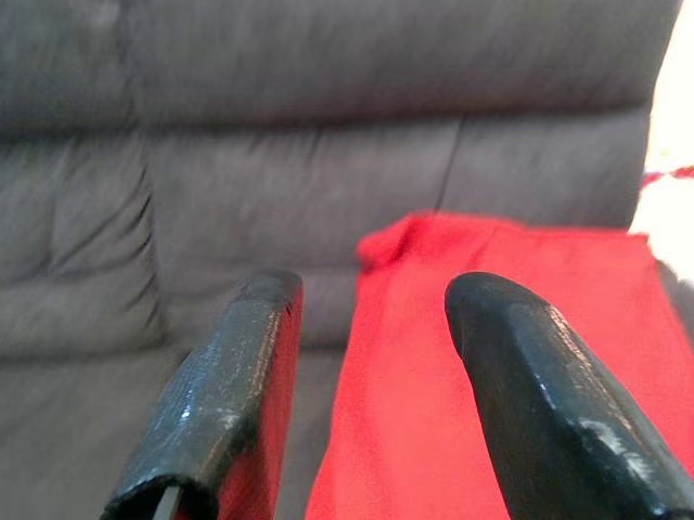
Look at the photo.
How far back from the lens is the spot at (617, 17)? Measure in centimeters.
Around 50.6 cm.

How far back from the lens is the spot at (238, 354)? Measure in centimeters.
Around 6.2 cm.

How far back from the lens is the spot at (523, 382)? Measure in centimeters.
Around 6.4 cm.

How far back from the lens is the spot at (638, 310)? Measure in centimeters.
Around 46.1 cm.

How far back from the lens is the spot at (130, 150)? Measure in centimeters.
Around 58.7 cm.

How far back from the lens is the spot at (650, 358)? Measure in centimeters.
Around 42.1 cm.

